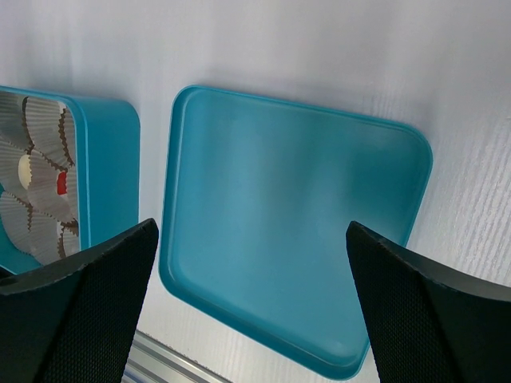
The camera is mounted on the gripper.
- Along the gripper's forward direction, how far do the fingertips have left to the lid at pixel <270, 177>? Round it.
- 0.07 meters
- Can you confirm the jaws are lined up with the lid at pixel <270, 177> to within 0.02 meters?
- no
